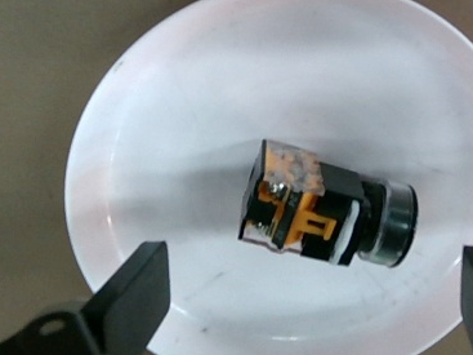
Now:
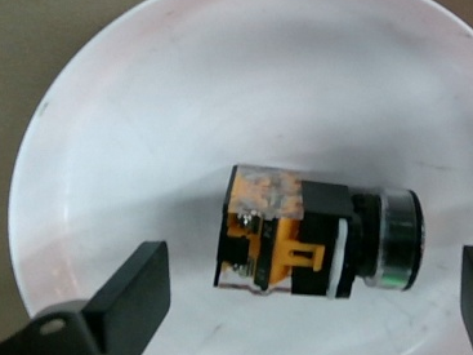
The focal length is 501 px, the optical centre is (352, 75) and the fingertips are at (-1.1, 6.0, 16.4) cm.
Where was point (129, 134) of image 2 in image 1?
[178, 98]
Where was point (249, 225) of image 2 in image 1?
[277, 193]
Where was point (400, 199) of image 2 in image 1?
[401, 191]
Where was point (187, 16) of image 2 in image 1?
[250, 6]
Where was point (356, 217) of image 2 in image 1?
[366, 201]
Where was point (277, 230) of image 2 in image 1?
[300, 201]
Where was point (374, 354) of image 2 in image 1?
[347, 317]
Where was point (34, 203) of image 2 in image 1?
[90, 145]
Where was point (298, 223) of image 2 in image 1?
[317, 198]
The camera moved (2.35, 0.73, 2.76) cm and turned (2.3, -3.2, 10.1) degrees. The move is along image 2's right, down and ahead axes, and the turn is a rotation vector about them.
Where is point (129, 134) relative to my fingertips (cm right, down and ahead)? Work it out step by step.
Match in image 1: (178, 98)
Lens distortion: small
Corrected for the turn = (178, 98) rotated by (-2.3, 3.2, -10.1) degrees = (216, 145)
Disparity in x = 216 - 129 = 87 px
Pixels from centre = 216 - 352 = -136 px
Depth = (focal length * move right - pixels from centre * move ahead) / disparity = (501 * 2.35 - (-136) * 2.76) / 87 = (1177.35 - (-375.36)) / 87 = 1552.71 / 87 = 17.8 cm
Right of the camera = (x - centre x) * depth / focal length = (129 - 352) * 17.8 / 501 = -7.9 cm
Down from the camera = (y - centre y) * depth / focal length = (134 - 75) * 17.8 / 501 = 2.1 cm
Offset = (right, down, depth) - fingertips = (-7.9, 2.1, 17.8) - (-1.1, 6.0, 16.4) = (-6.8, -3.9, 1.4) cm
Would closing now pinch that exact spot? no
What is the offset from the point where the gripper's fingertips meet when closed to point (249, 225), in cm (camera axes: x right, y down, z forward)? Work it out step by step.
Match in image 1: (277, 193)
Lens distortion: small
Corrected for the turn = (277, 193) rotated by (-2.3, 3.2, -10.1) degrees = (328, 223)
Disparity in x = 328 - 249 = 79 px
Pixels from centre = 328 - 352 = -24 px
Depth = (focal length * move right - pixels from centre * move ahead) / disparity = (501 * 2.35 - (-24) * 2.76) / 79 = (1177.35 - (-66.24)) / 79 = 1243.59 / 79 = 15.7 cm
Right of the camera = (x - centre x) * depth / focal length = (249 - 352) * 15.7 / 501 = -3.2 cm
Down from the camera = (y - centre y) * depth / focal length = (225 - 75) * 15.7 / 501 = 4.7 cm
Offset = (right, down, depth) - fingertips = (-3.2, 4.7, 15.7) - (-1.1, 6.0, 16.4) = (-2.1, -1.3, -0.7) cm
Would closing now pinch that exact spot? maybe
